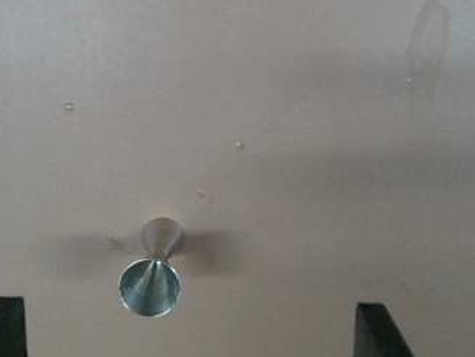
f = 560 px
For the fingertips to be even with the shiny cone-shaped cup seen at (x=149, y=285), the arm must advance 26.9 centimeters.
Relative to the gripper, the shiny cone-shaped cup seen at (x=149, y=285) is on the left.
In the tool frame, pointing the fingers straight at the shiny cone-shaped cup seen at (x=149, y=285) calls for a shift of 5.0 centimeters left and 9.4 centimeters down.
